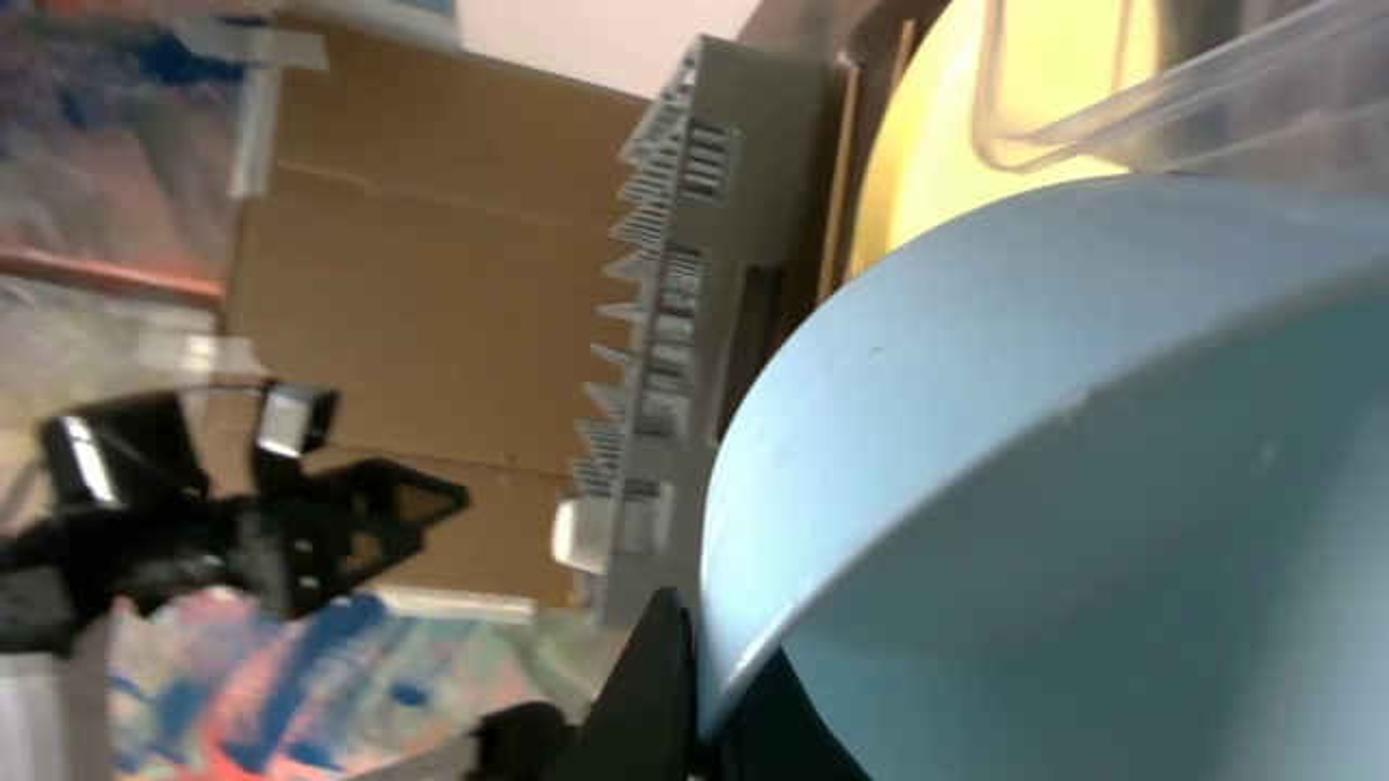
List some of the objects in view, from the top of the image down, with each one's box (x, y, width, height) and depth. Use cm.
- clear plastic container: [972, 0, 417, 189]; 19.2 cm
- yellow plate: [849, 0, 310, 278]; 36.6 cm
- gray plastic dish rack: [571, 37, 254, 590]; 54.3 cm

